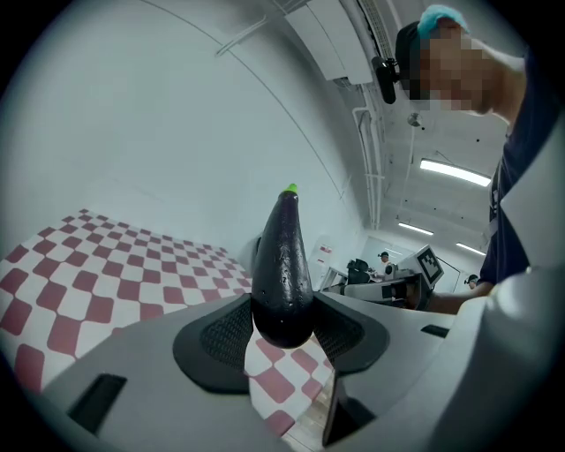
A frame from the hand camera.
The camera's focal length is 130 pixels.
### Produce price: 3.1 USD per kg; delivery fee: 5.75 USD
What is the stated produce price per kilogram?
The stated produce price is 3.1 USD per kilogram.

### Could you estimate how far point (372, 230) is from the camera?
Around 4.591 m

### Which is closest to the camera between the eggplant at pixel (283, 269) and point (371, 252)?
The eggplant at pixel (283, 269)

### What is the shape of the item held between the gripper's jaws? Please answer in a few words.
Elongated, wider at the bottom

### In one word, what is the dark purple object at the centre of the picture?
Eggplant

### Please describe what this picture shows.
A gripper holds an eggplant upright near a checkered surface in a white-walled room, while a person wearing a cap stands at the right.

